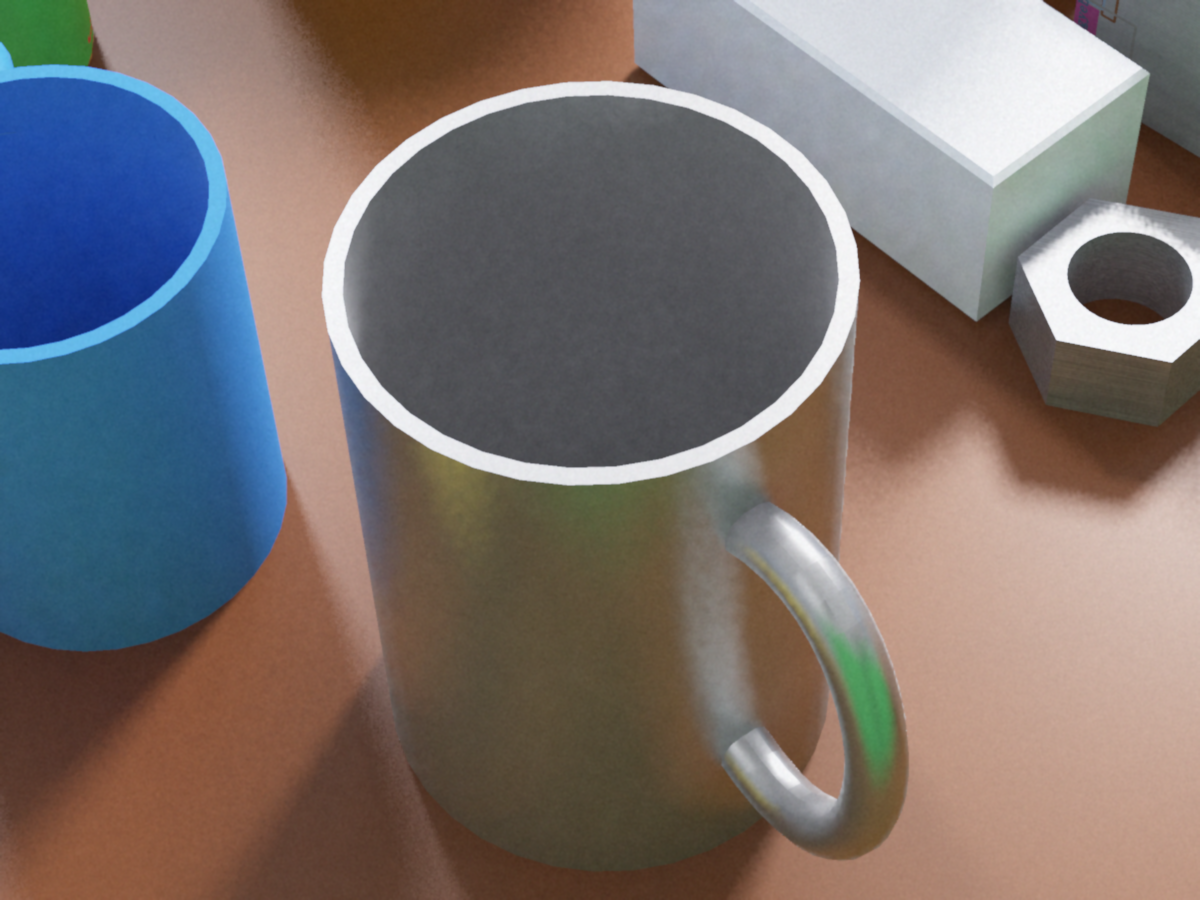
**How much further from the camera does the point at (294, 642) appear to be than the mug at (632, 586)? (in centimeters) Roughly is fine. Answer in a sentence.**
Relative to the camera, the point at (294, 642) is deeper than the mug at (632, 586) by 10 centimetres.

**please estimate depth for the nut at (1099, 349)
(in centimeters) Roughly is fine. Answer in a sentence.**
The nut at (1099, 349) appears at a camera distance of 51 centimetres.

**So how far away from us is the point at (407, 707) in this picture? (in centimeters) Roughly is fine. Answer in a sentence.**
The point at (407, 707) has a depth from the camera of 46 centimetres.

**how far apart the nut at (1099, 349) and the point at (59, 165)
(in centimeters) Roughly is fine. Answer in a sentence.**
As the crow flies, the nut at (1099, 349) to the point at (59, 165) is 20 centimetres.

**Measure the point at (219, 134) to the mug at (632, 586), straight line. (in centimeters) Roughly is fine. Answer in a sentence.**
The point at (219, 134) and the mug at (632, 586) sit about 22 centimetres from each other.

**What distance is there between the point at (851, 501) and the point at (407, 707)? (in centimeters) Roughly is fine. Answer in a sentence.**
The point at (407, 707) lies at a distance from the point at (851, 501) of about 10 centimetres.

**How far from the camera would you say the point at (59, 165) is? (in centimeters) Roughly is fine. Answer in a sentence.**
The distance between the lens and the point at (59, 165) is 49 centimetres.

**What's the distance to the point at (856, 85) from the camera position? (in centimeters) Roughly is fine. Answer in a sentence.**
The point at (856, 85) appears at a camera distance of 53 centimetres.

